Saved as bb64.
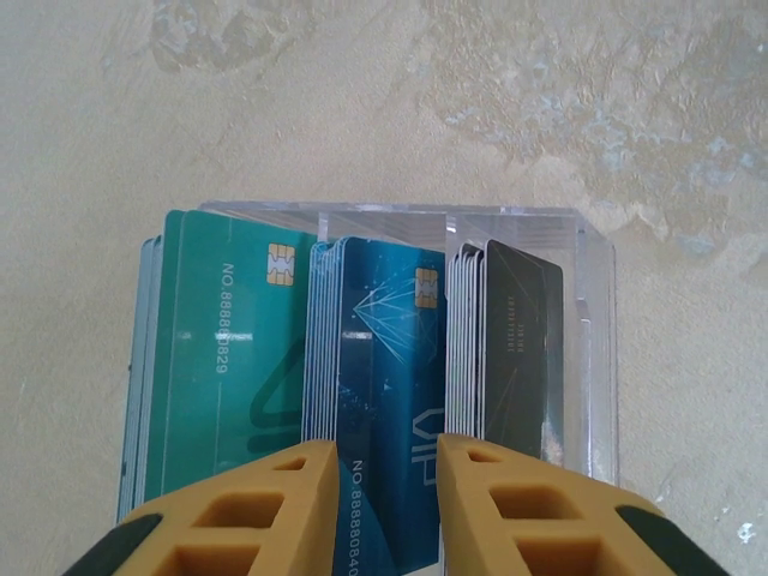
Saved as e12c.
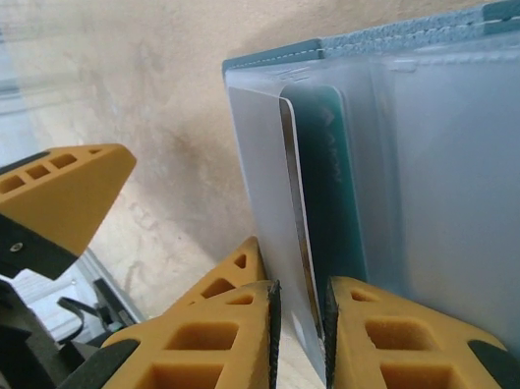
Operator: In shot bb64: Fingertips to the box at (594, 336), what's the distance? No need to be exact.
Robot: roughly 10 cm
